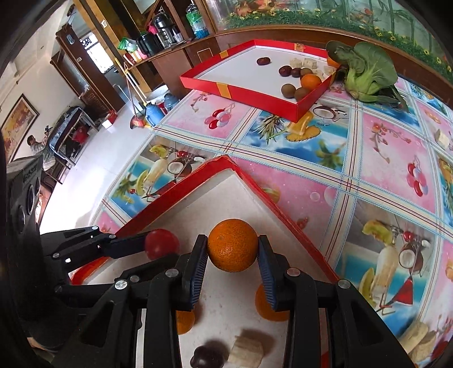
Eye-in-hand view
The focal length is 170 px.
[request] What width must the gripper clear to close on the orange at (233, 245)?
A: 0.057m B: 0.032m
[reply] B
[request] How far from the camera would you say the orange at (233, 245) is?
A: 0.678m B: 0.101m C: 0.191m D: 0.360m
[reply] B
